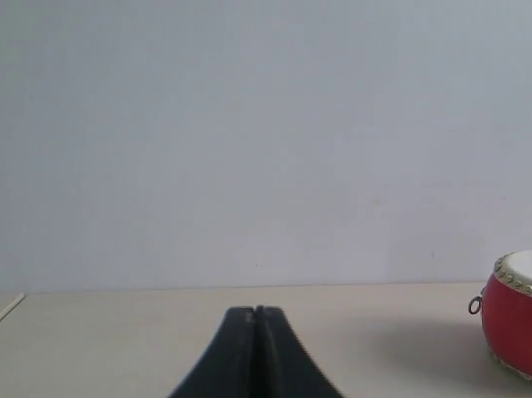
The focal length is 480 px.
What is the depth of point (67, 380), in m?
0.516
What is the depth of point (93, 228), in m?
0.666
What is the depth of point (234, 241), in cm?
67.2
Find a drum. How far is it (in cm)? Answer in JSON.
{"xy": [531, 314], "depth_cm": 44.5}
